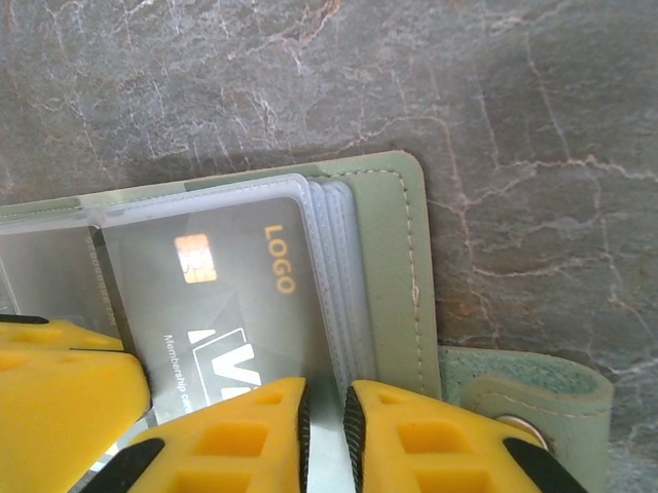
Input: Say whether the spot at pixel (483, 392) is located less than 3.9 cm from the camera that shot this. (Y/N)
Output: N
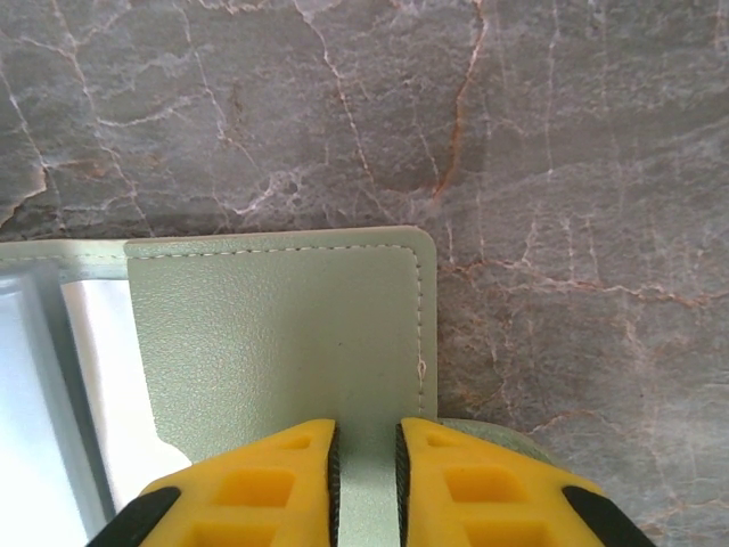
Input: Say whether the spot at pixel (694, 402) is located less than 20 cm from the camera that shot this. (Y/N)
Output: Y
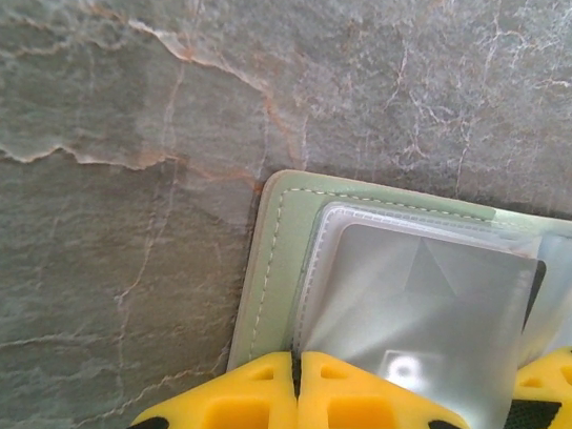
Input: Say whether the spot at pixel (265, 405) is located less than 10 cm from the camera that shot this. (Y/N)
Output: Y
